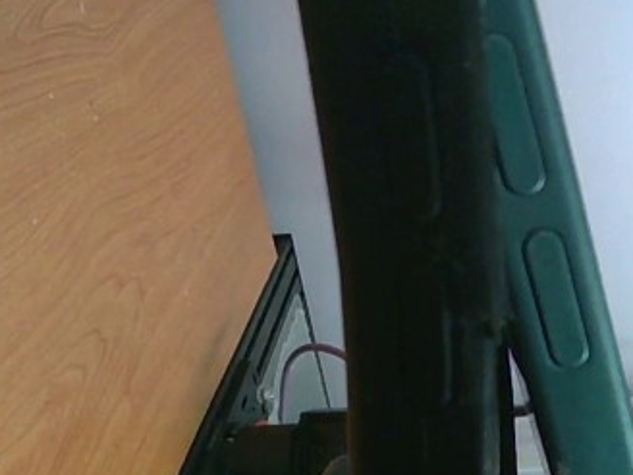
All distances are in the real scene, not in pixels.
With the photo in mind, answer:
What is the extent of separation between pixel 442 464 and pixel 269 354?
0.71 m

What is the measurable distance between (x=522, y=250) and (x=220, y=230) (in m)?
0.62

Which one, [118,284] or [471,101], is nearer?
[471,101]

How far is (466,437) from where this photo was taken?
0.06m

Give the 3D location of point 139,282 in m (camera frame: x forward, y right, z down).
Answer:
(0.529, -0.118, 0.030)

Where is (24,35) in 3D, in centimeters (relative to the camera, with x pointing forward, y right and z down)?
(42.5, -15.7, -10.9)

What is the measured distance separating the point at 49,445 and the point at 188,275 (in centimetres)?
20.9

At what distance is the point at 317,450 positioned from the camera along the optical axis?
57.2cm

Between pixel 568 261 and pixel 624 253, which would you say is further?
pixel 624 253

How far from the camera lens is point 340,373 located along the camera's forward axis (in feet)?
3.15

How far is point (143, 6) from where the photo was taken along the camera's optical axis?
22.36 inches

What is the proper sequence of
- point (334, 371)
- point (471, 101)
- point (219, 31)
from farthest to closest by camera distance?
point (334, 371), point (219, 31), point (471, 101)

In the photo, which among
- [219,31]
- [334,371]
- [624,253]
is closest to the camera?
[219,31]

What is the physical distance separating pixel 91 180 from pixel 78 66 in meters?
0.07

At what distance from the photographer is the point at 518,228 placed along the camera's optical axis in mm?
65

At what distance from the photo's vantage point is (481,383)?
60 millimetres

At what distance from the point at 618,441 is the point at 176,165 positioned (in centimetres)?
55.3

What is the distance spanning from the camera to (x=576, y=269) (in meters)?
0.07

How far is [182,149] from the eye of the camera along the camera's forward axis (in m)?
0.62

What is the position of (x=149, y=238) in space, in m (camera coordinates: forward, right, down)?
(0.547, -0.116, 0.000)

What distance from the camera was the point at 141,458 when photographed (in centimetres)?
50.8

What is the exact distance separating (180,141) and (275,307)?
24.7 centimetres
